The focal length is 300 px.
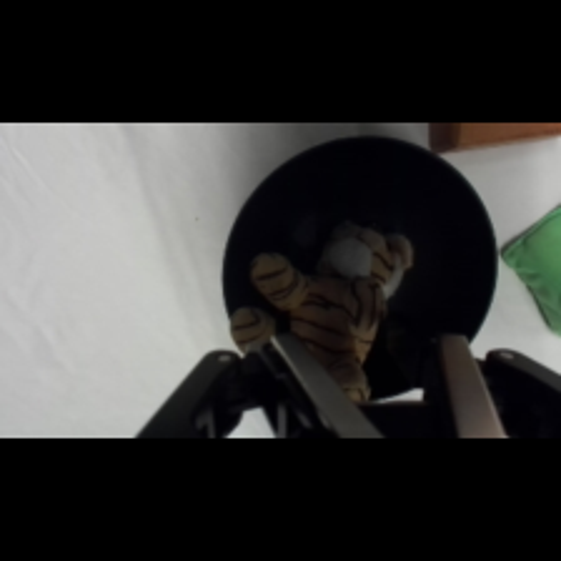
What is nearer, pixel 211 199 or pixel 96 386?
pixel 211 199

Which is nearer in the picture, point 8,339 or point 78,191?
point 78,191

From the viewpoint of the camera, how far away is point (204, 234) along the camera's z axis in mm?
255

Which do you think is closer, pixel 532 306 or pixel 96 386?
pixel 532 306

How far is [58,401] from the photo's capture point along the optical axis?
0.301 m

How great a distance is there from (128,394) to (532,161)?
15.78 inches

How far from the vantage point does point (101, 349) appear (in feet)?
0.936

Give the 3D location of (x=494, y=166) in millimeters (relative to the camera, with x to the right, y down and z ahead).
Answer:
(164, -91, 233)

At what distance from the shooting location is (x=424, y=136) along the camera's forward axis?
0.231 metres

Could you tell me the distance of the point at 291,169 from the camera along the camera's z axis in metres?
0.187

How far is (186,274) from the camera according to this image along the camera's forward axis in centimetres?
26.4

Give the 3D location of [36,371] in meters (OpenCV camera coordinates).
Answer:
(-0.238, 0.085, 0.294)

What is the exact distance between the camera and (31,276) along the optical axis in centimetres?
27.1

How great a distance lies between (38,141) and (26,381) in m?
0.225

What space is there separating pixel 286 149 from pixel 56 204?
0.198 meters

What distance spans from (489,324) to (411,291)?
0.081 meters

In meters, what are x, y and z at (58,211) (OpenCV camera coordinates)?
(-0.188, -0.062, 0.256)

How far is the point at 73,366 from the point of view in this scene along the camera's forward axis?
291mm

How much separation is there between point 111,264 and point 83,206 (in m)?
0.052

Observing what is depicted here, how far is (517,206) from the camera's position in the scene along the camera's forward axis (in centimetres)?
23.9

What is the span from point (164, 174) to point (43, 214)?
0.365 feet
